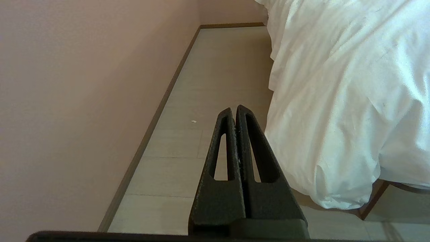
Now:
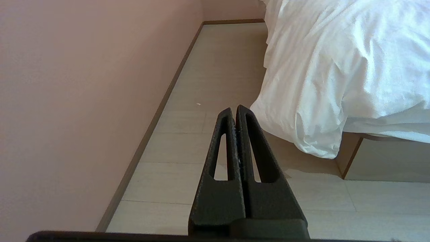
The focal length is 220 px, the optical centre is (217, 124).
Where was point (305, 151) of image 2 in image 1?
[325, 207]
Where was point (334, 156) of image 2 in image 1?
[359, 206]
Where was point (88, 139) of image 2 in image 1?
[53, 185]
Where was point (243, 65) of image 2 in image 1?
[242, 75]
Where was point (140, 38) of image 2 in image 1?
[126, 51]
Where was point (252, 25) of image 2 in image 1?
[252, 29]
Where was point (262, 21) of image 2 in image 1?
[262, 24]
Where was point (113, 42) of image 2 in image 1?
[89, 60]
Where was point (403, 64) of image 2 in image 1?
out of view
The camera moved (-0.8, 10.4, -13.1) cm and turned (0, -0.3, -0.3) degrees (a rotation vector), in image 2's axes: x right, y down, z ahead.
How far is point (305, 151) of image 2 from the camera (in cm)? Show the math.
Match in image 1: (325, 207)
Lens distortion: small
Corrected for the turn = (325, 207) rotated by (0, 0.3, 0.3) degrees = (326, 208)
Shift in y = 208 − 151 = 57 px
Pixels from centre = 208 − 124 = 84 px
Depth = (focal length × move down − pixels from centre × move ahead) / shift = (220 × 10.4 − 84 × (-13.1)) / 57 = (2288 − (-1100.4)) / 57 = 3388.4 / 57 = 59.4 cm
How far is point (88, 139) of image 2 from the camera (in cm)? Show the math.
Match in image 1: (53, 185)
Lens distortion: small
Corrected for the turn = (53, 185) rotated by (0, 0.3, 0.3) degrees = (54, 184)
Shift in y = 184 − 139 = 45 px
Pixels from centre = 184 − 124 = 60 px
Depth = (focal length × move down − pixels from centre × move ahead) / shift = (220 × 10.4 − 60 × (-13.1)) / 45 = (2288 − (-786)) / 45 = 3074 / 45 = 68.3 cm
